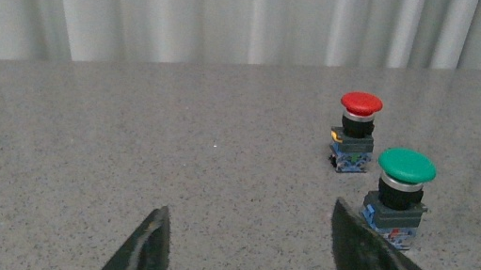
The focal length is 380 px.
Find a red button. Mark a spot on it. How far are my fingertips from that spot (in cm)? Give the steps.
Where the fingertips would meet: at (242, 215), depth ≈ 10.2 cm
Red button: at (359, 103), depth ≈ 35.3 cm
Ahead = object depth - fingertip depth = 35.3 - 10.2 = 25.1 cm
Right of the fingertips ≈ 13.2 cm
Down from the fingertips ≈ -5.3 cm
Distance = √(ahead² + right² + down²) = √(25.1² + 13.2² + (-5.3)²) = 28.9 cm
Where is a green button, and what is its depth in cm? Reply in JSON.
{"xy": [408, 166], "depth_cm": 26.7}
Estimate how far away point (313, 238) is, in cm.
30.4
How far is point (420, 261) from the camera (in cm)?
28.4
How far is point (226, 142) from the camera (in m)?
0.439
